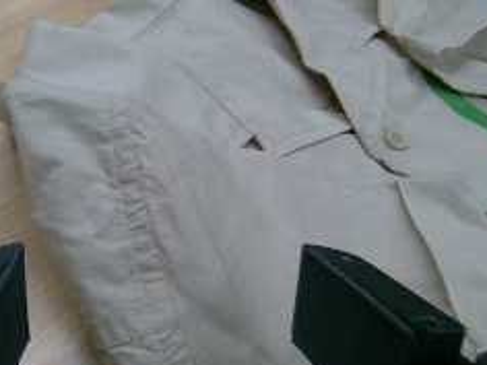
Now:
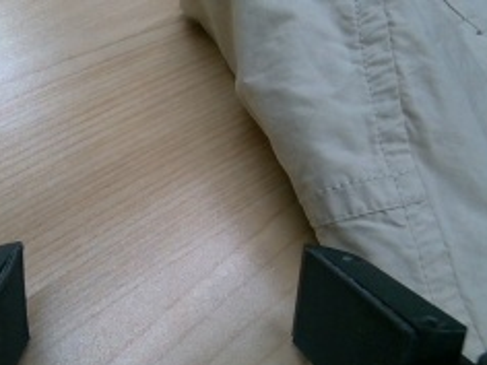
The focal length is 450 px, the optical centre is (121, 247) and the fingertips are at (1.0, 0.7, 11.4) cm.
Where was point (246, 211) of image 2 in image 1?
[61, 321]
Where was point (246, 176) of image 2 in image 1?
[55, 290]
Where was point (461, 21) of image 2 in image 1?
[236, 130]
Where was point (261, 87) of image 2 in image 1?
[42, 225]
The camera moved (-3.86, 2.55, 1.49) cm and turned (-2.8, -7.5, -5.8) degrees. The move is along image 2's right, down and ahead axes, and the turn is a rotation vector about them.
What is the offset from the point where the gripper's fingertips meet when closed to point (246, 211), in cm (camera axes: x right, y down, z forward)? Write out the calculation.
Match in image 1: (61, 321)
Lens distortion: small
Corrected for the turn = (61, 321) rotated by (2.8, 7.5, 5.8) degrees = (114, 295)
Shift in x = 114 - 246 = -132 px
Pixels from centre = 114 - 121 = -7 px
Depth = (focal length × move right - pixels from centre × move ahead) / shift = (450 × (-3.86) - (-7) × 1.49) / (-132) = (-1737 - (-10.43)) / (-132) = -1726.57 / (-132) = 13.1 cm
Right of the camera = (x - centre x) × depth / focal length = (246 - 121) × 13.1 / 450 = 3.6 cm
Down from the camera = (y - centre y) × depth / focal length = (211 - 247) × 13.1 / 450 = -1.0 cm
Offset = (right, down, depth) - fingertips = (3.6, -1.0, 13.1) - (1.0, 0.7, 11.4) = (2.6, -1.7, 1.7) cm
Would the fingertips close on that exact spot? no
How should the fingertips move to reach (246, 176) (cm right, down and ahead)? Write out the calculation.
Match in image 1: (55, 290)
Lens distortion: small
Corrected for the turn = (55, 290) rotated by (2.8, 7.5, 5.8) degrees = (112, 264)
Shift in x = 112 - 246 = -134 px
Pixels from centre = 112 - 121 = -9 px
Depth = (focal length × move right - pixels from centre × move ahead) / shift = (450 × (-3.86) - (-9) × 1.49) / (-134) = (-1737 - (-13.41)) / (-134) = -1723.59 / (-134) = 12.9 cm
Right of the camera = (x - centre x) × depth / focal length = (246 - 121) × 12.9 / 450 = 3.6 cm
Down from the camera = (y - centre y) × depth / focal length = (176 - 247) × 12.9 / 450 = -2.0 cm
Offset = (right, down, depth) - fingertips = (3.6, -2.0, 12.9) - (1.0, 0.7, 11.4) = (2.6, -2.7, 1.5) cm
Would the fingertips close on that exact spot? no
